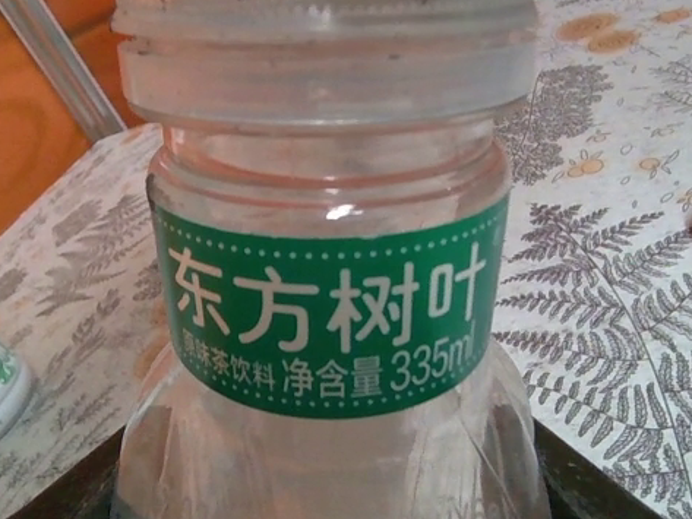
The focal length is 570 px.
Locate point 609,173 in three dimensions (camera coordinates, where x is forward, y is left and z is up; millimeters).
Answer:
(261, -119, 39)

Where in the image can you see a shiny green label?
(328,315)

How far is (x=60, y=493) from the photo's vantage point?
0.210ft

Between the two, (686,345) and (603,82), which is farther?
(603,82)

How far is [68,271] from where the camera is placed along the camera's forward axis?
1.378ft

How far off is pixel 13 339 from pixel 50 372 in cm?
7.2

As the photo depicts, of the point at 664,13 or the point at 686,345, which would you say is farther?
the point at 664,13

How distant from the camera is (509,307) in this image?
222 mm

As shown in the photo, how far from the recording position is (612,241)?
0.23 meters

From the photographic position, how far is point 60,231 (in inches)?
19.42

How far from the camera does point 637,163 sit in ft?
0.85

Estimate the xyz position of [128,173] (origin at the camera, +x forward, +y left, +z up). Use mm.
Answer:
(548, 214, 85)

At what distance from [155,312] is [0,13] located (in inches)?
21.28

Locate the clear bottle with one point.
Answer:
(328, 475)

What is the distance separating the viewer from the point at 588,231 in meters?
0.24

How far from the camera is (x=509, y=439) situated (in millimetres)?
78

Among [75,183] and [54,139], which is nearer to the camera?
[75,183]

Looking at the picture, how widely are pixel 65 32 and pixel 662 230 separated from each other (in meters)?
0.70

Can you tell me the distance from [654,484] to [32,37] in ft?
2.50
